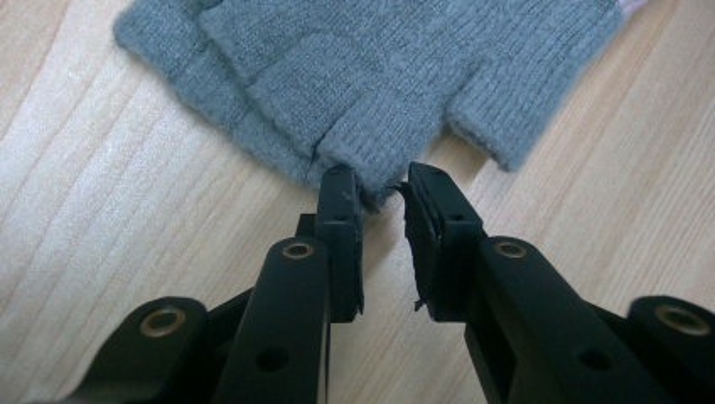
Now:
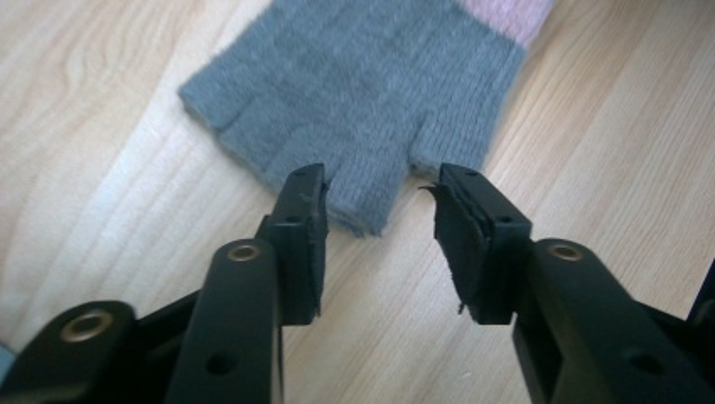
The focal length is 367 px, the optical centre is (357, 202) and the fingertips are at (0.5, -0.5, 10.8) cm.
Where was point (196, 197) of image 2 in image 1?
[141, 165]
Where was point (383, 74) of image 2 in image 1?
out of view
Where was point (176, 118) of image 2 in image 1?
[101, 53]
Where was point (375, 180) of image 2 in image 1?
[393, 134]
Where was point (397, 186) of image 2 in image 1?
[420, 146]
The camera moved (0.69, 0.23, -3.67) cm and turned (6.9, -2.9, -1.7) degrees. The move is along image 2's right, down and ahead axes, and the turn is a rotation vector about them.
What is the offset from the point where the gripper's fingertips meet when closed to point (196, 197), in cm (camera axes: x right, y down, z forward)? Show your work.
In image 1: (141, 165)
Lens distortion: small
With the camera's turn undone = (141, 165) rotated by (-6.9, 2.9, 1.7) degrees = (167, 204)
Parallax in x = 167 - 196 = -29 px
Pixels from centre = 167 - 357 = -190 px
Depth = (focal length · move right - pixels from centre · move ahead) / parallax = (367 · 0.69 - (-190) · (-3.67)) / (-29) = (253.23 - 697.3) / (-29) = -444.07 / (-29) = 15.3 cm
Right of the camera = (x - centre x) · depth / focal length = (196 - 357) · 15.3 / 367 = -6.7 cm
Down from the camera = (y - centre y) · depth / focal length = (197 - 202) · 15.3 / 367 = -0.2 cm
From the fingertips = (right, down, depth) - fingertips = (-6.7, -0.2, 15.3) - (0.5, -0.5, 10.8) = (-7.2, 0.3, 4.5) cm
Between the fingers? no
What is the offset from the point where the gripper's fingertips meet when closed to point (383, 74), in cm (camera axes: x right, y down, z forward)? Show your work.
In image 1: out of view, so can't triangulate
Depth ≈ 15.6 cm
Right of the camera = (x - centre x) · depth / focal length = (383 - 357) · 15.6 / 367 = 1.1 cm
Down from the camera = (y - centre y) · depth / focal length = (74 - 202) · 15.6 / 367 = -5.4 cm
From the fingertips = (right, down, depth) - fingertips = (1.1, -5.4, 15.6) - (0.5, -0.5, 10.8) = (0.6, -4.9, 4.8) cm
Between the fingers? no
